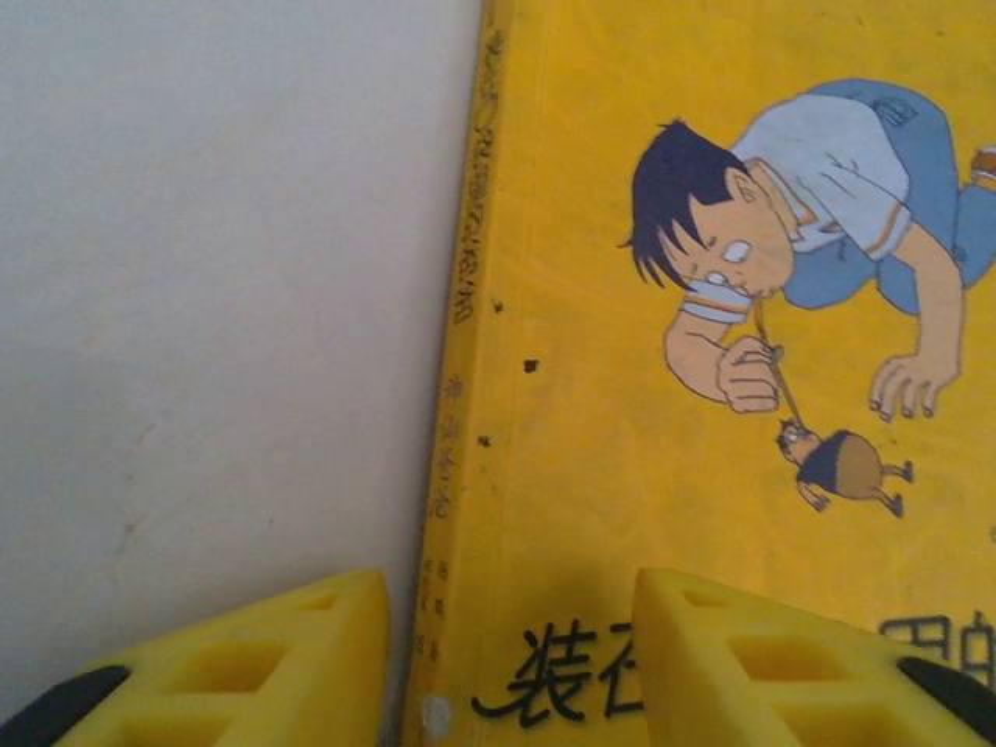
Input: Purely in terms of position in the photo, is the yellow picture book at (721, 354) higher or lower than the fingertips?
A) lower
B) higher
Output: B
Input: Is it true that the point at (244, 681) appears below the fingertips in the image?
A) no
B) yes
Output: B
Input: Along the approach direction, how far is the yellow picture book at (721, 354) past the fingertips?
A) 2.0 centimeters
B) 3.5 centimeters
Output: B
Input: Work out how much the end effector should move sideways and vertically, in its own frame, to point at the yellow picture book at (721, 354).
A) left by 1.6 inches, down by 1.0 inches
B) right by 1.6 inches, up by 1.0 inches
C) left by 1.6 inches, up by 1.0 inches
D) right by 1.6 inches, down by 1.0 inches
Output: B
